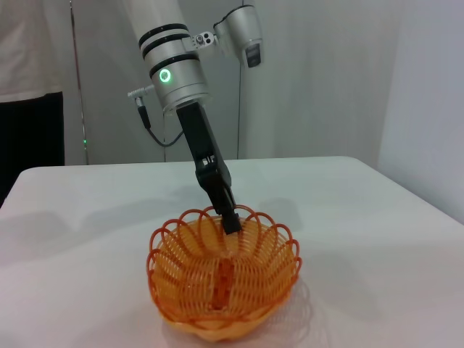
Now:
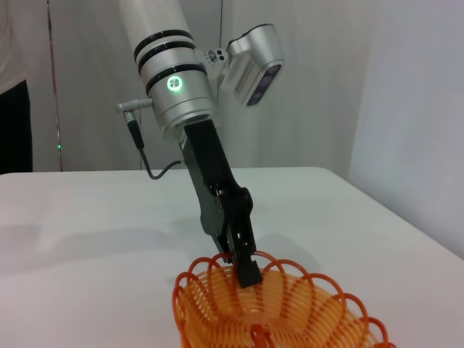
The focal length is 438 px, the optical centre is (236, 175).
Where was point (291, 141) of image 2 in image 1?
[317, 131]
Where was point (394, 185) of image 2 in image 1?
[426, 174]
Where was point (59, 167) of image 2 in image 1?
[85, 161]
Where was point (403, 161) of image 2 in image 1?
[436, 148]
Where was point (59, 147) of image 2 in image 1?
[84, 142]
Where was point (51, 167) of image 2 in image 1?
[78, 161]
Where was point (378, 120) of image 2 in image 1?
[409, 106]
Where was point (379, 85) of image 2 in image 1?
[409, 69]
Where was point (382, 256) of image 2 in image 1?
[416, 246]
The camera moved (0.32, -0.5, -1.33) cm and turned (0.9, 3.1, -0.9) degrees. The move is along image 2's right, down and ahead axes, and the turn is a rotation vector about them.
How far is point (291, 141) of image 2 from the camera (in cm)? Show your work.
Same point in image 1: (317, 131)
Lens distortion: small
Without the rotation = (317, 131) rotated by (-0.9, -3.1, 0.9) degrees = (293, 139)
Disparity in x = 293 - 291 = 2 px, too small to triangulate
Estimated depth ≈ 143.5 cm
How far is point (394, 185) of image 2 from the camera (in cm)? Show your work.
Same point in image 1: (426, 174)
Lens distortion: small
Without the rotation = (426, 174) rotated by (-0.9, -3.1, 0.9) degrees = (398, 184)
Disparity in x = 398 - 394 = 4 px, too small to triangulate
Estimated depth ≈ 79.1 cm
